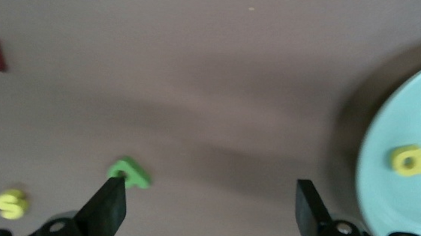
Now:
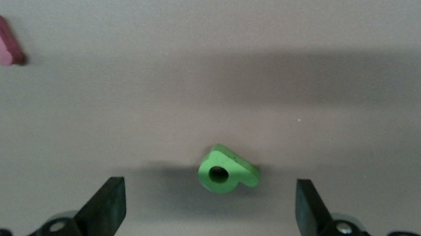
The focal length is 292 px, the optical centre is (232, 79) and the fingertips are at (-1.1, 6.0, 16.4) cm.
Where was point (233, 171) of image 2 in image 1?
[132, 175]
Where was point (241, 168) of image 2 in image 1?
[137, 174]
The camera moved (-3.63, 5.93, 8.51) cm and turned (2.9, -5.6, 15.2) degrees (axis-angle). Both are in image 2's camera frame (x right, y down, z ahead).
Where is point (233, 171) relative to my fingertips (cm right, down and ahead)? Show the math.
Match in image 1: (132, 175)
Lens distortion: small
Without the rotation = (132, 175) rotated by (-2.9, 5.6, -15.2) degrees = (191, 208)
Disparity in x = 191 - 233 = -42 px
Pixels from centre = 191 - 232 = -41 px
Depth = (focal length * move right - pixels from centre * move ahead) / disparity = (292 * (-3.63) - (-41) * 8.51) / (-42) = (-1059.96 - (-348.91)) / (-42) = -711.05 / (-42) = 16.9 cm
Right of the camera = (x - centre x) * depth / focal length = (233 - 232) * 16.9 / 292 = 0.1 cm
Down from the camera = (y - centre y) * depth / focal length = (171 - 79) * 16.9 / 292 = 5.3 cm
From the fingertips = (right, down, depth) - fingertips = (0.1, 5.3, 16.9) - (-1.1, 6.0, 16.4) = (1.2, -0.7, 0.5) cm
If I closed now, would that point be between the fingertips? maybe
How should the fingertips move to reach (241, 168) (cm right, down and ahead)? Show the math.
Match in image 1: (137, 174)
Lens distortion: small
Without the rotation = (137, 174) rotated by (-2.9, 5.6, -15.2) degrees = (196, 206)
Disparity in x = 196 - 241 = -45 px
Pixels from centre = 196 - 232 = -36 px
Depth = (focal length * move right - pixels from centre * move ahead) / disparity = (292 * (-3.63) - (-36) * 8.51) / (-45) = (-1059.96 - (-306.36)) / (-45) = -753.6 / (-45) = 16.7 cm
Right of the camera = (x - centre x) * depth / focal length = (241 - 232) * 16.7 / 292 = 0.5 cm
Down from the camera = (y - centre y) * depth / focal length = (168 - 79) * 16.7 / 292 = 5.1 cm
From the fingertips = (right, down, depth) - fingertips = (0.5, 5.1, 16.7) - (-1.1, 6.0, 16.4) = (1.6, -0.9, 0.3) cm
If I closed now, would that point be between the fingertips? maybe
